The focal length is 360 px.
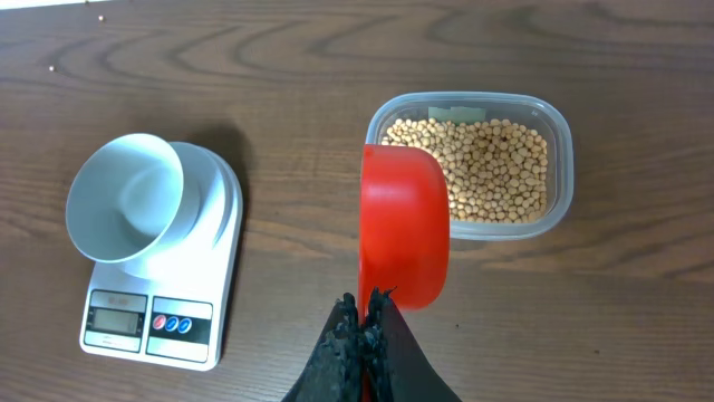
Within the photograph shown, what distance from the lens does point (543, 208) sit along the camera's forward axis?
11.04 inches

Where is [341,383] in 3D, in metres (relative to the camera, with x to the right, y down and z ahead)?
(-0.002, 0.031, 0.061)

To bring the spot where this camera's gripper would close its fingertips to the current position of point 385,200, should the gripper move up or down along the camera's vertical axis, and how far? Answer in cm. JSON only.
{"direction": "up", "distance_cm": 3.4}

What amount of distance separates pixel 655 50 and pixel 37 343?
2.339 ft

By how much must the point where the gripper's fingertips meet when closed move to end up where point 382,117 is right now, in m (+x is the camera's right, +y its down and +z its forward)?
(0.025, -0.104, 0.216)

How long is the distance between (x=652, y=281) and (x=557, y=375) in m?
0.113

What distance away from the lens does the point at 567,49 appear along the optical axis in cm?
37.5

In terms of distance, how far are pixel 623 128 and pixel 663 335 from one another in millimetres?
184

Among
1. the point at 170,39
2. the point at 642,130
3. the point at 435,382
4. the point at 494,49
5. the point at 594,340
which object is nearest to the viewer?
the point at 435,382

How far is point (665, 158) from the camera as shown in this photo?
32.7 centimetres

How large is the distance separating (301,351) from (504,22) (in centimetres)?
40.4

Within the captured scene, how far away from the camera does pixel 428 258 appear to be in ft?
0.347

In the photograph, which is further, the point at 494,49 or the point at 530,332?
the point at 494,49

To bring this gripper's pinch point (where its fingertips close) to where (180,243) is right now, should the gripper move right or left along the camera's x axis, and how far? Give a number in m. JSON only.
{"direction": "left", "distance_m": 0.164}

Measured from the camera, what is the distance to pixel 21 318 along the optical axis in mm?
401

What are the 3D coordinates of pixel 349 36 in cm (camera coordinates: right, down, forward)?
(-0.5, -19.3, 42.8)

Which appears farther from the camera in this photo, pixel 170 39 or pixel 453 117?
pixel 170 39

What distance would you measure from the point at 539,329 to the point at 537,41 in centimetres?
29.3

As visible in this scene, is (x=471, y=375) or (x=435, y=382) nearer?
(x=435, y=382)

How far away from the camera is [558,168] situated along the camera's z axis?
0.278 metres

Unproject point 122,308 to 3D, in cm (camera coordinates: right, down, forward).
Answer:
(-23.3, 11.0, 36.1)

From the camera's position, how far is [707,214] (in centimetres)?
30.8

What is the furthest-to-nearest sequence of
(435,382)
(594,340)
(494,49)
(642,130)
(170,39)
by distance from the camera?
(170,39), (494,49), (642,130), (594,340), (435,382)

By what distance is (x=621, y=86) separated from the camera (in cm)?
35.4

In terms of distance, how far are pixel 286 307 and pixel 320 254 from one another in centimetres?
6.1

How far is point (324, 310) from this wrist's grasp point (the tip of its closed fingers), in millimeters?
260

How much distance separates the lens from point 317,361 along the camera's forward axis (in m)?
0.068
